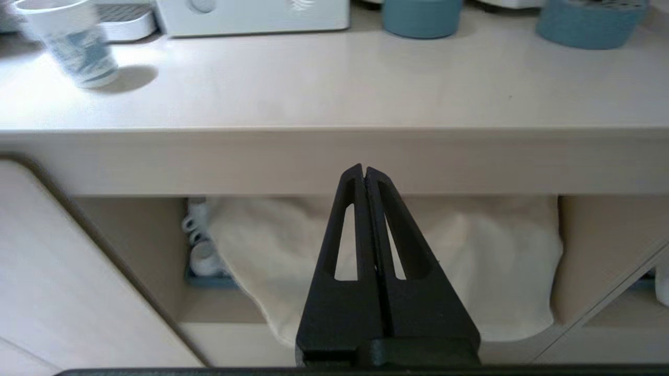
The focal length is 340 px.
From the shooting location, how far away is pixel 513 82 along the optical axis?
40.2 centimetres

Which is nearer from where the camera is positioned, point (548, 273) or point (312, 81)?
point (312, 81)

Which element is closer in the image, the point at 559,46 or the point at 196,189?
the point at 196,189

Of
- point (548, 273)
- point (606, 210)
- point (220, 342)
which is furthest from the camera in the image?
point (220, 342)

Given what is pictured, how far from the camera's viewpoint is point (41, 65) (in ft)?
1.542

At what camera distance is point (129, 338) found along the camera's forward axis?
0.728 m

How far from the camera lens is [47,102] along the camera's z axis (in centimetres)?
39.8

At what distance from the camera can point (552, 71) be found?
42.0cm

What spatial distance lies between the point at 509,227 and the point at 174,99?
0.597 metres

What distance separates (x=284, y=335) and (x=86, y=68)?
573mm

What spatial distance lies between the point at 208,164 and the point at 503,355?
2.581ft

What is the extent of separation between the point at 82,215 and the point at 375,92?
1.408 feet

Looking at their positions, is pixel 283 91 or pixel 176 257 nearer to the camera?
pixel 283 91

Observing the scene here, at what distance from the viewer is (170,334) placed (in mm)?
710

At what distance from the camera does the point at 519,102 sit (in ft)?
1.219

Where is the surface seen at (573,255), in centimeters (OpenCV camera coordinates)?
(46.5, 13.3, 65.6)

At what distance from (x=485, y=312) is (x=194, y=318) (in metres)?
0.608

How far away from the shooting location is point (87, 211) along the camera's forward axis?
1.536 ft

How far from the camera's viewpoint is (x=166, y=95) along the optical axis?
0.403 m

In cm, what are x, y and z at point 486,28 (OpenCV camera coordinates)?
(23.3, -24.5, 52.0)

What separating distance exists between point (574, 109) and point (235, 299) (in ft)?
2.273

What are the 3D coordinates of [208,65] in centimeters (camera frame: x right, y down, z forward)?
(-16.9, -16.5, 45.5)

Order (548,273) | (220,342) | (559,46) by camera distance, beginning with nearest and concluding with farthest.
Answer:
(559,46)
(548,273)
(220,342)
